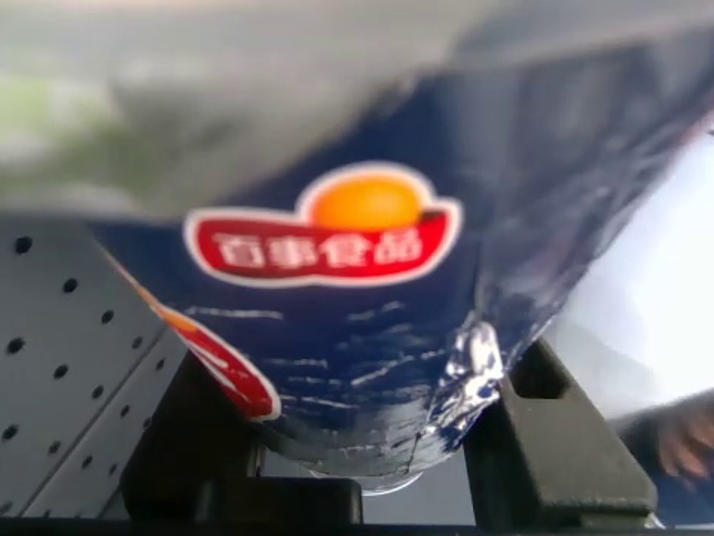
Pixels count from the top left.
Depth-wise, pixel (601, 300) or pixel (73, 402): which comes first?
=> pixel (73, 402)
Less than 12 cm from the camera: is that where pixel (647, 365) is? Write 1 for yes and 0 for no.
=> 0
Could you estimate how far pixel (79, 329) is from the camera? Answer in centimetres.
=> 17.1
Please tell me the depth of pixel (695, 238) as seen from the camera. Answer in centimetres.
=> 31.0
